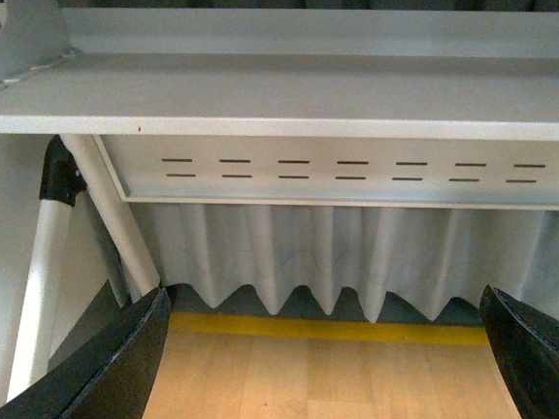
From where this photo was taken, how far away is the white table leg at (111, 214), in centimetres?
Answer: 63.0 centimetres, roughly.
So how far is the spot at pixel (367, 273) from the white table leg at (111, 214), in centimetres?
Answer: I'd say 48.5 centimetres.
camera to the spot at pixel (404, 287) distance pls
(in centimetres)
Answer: It's about 81.9 centimetres away.
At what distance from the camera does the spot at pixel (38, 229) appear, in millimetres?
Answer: I'd say 543 millimetres.
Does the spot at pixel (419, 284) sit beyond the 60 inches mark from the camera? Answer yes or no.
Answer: no
